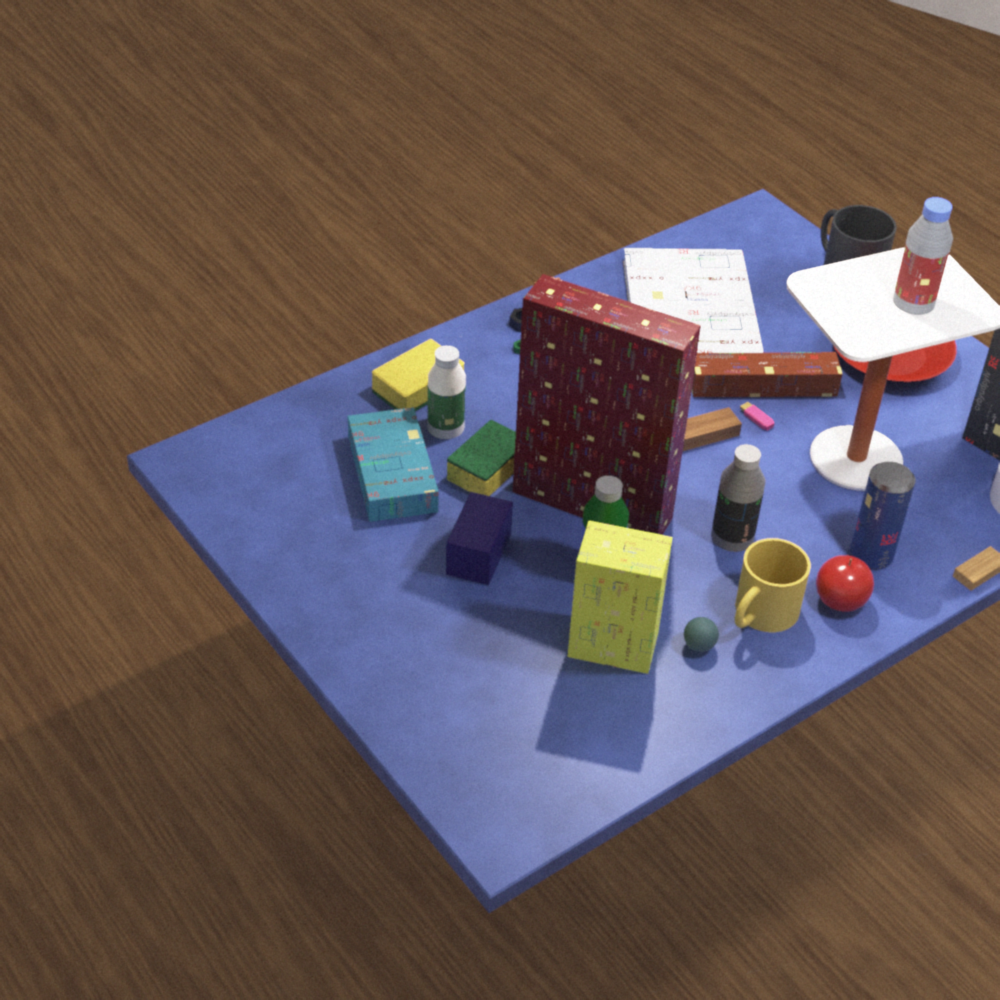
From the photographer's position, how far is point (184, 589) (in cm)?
282.3

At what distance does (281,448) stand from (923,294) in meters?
0.809

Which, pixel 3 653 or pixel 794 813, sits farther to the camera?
pixel 3 653

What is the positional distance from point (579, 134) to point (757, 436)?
71.98 inches

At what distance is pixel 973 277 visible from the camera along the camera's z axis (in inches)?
138.58

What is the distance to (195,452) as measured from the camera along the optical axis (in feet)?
7.032

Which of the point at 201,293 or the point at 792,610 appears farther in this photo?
the point at 201,293

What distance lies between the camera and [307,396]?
222.7cm

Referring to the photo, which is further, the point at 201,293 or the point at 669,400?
the point at 201,293

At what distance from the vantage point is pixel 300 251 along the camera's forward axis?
3507 mm

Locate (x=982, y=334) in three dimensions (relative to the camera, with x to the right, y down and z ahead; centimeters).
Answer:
(96.2, -33.0, 338.4)

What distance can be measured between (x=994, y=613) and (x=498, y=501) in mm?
1188

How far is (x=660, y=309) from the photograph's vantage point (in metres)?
2.346

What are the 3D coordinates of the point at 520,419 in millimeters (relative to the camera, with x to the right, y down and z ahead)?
(24, -96, 2022)

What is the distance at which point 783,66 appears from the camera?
13.477 feet

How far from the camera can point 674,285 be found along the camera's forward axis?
2.387m

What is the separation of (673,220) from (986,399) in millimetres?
1575
